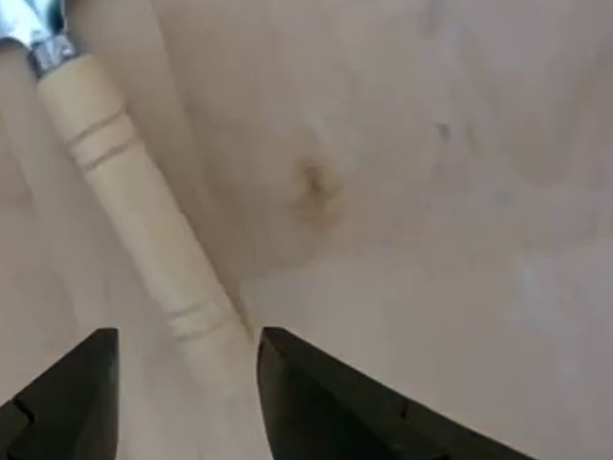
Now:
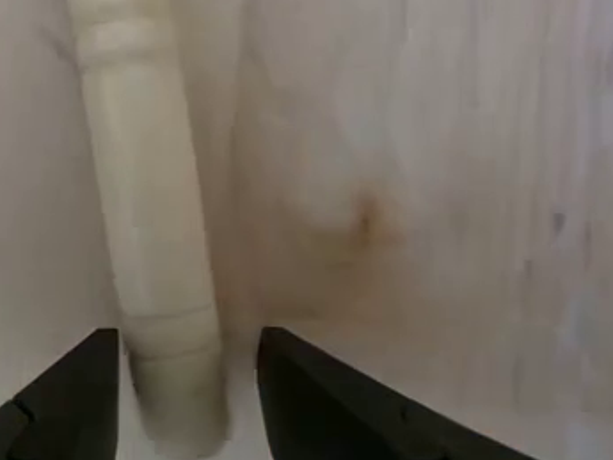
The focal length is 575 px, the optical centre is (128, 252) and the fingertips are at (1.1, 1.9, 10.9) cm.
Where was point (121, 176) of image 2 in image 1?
[133, 233]
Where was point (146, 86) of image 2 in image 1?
[127, 167]
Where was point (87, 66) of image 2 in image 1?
[86, 167]
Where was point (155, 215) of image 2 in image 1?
[164, 250]
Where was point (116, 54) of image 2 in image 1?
[100, 155]
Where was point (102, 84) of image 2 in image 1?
[98, 173]
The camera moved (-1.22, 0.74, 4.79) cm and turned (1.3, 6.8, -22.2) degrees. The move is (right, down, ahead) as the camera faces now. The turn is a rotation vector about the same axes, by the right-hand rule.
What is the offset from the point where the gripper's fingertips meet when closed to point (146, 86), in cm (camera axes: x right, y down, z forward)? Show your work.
Match in image 1: (127, 167)
Lens distortion: small
Without the rotation = (127, 167) rotated by (-1.3, -6.8, 22.2) degrees = (90, 173)
Disparity in y = 173 - 86 = 87 px
Pixels from centre = 173 - 252 = -79 px
Depth = (focal length · move down - pixels from centre · move ahead) / disparity = (575 · 0.74 - (-79) · 4.79) / 87 = (425.5 - (-378.41)) / 87 = 803.91 / 87 = 9.2 cm
Right of the camera = (x - centre x) · depth / focal length = (146 - 128) · 9.2 / 575 = 0.3 cm
Down from the camera = (y - centre y) · depth / focal length = (86 - 252) · 9.2 / 575 = -2.7 cm
From the fingertips = (right, down, depth) - fingertips = (0.3, -2.7, 9.2) - (1.1, 1.9, 10.9) = (-0.8, -4.6, -1.7) cm
Between the fingers? no
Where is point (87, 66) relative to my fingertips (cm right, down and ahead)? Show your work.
Match in image 1: (86, 167)
Lens distortion: small
Without the rotation = (86, 167) rotated by (-1.3, -6.8, 22.2) degrees = (52, 156)
Disparity in y = 156 - 66 = 90 px
Pixels from centre = 156 - 252 = -96 px
Depth = (focal length · move down - pixels from centre · move ahead) / disparity = (575 · 0.74 - (-96) · 4.79) / 90 = (425.5 - (-459.84)) / 90 = 885.34 / 90 = 9.8 cm
Right of the camera = (x - centre x) · depth / focal length = (87 - 128) · 9.8 / 575 = -0.7 cm
Down from the camera = (y - centre y) · depth / focal length = (66 - 252) · 9.8 / 575 = -3.2 cm
From the fingertips = (right, down, depth) - fingertips = (-0.7, -3.2, 9.8) - (1.1, 1.9, 10.9) = (-1.8, -5.1, -1.1) cm
Between the fingers? no
